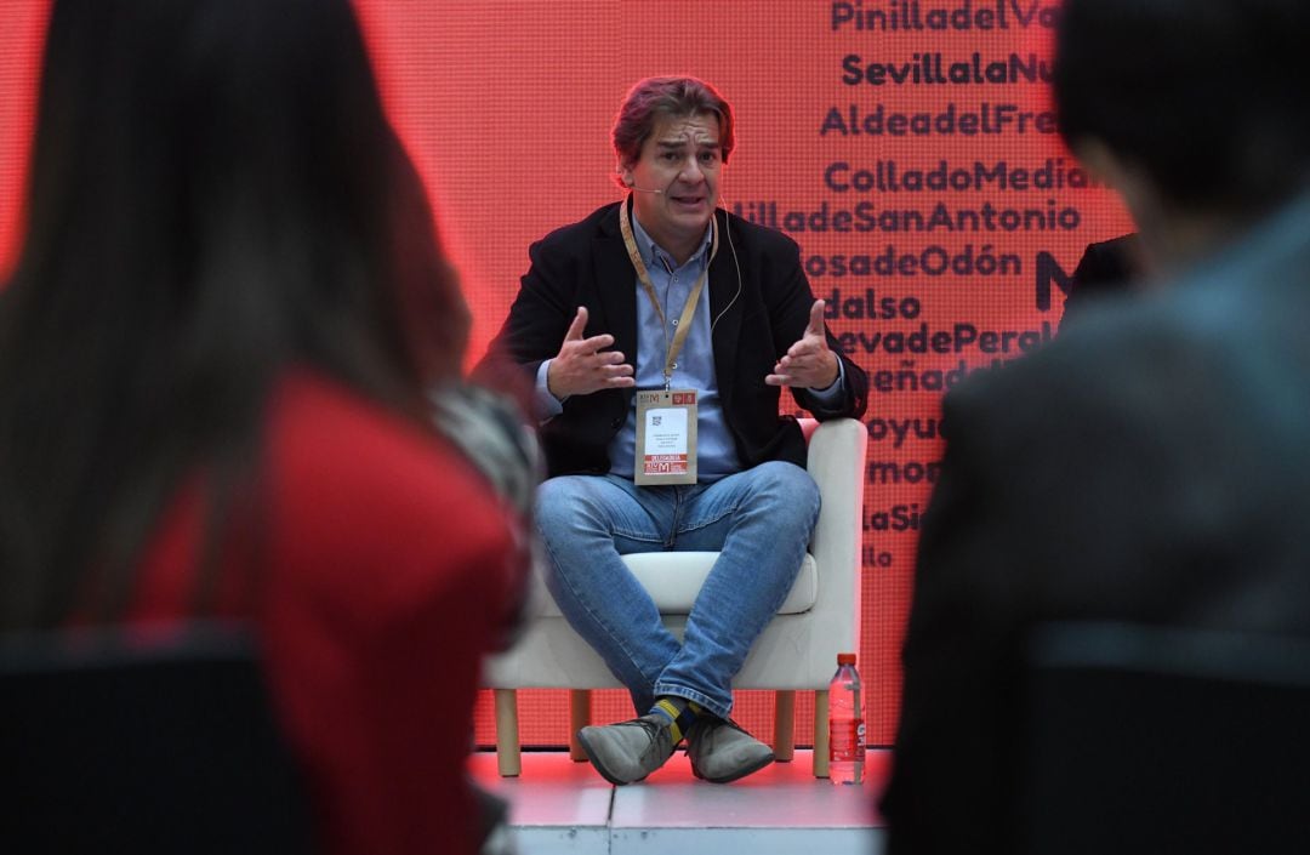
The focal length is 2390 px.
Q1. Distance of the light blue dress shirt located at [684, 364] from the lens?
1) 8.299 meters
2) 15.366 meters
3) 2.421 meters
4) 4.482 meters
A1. 4

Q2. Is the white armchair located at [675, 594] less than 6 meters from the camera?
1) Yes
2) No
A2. 1

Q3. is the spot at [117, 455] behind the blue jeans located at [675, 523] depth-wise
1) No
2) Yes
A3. 1

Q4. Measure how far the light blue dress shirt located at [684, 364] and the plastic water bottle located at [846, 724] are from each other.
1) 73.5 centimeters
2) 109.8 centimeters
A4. 1

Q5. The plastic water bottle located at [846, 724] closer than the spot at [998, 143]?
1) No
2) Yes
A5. 2

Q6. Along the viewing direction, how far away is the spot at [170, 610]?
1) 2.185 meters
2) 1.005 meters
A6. 1

